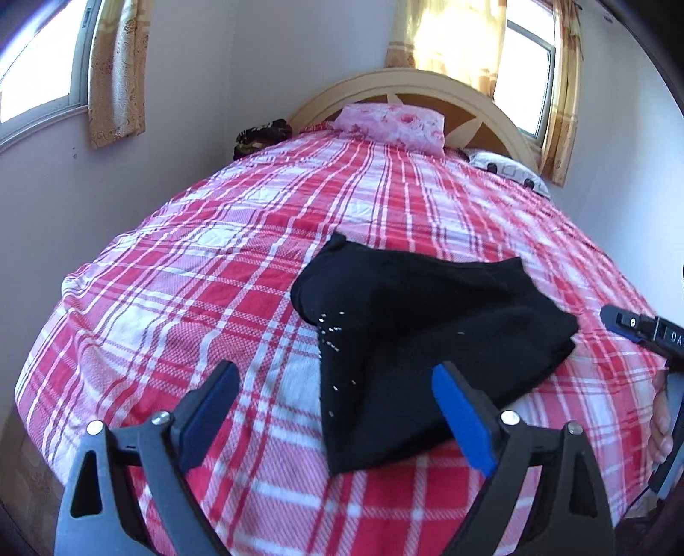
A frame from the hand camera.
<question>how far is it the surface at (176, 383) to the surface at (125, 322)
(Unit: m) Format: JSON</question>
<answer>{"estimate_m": 0.09}</answer>
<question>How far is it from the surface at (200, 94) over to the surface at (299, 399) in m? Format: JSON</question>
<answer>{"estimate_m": 1.73}</answer>
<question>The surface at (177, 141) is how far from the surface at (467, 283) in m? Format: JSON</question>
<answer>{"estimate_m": 1.51}</answer>
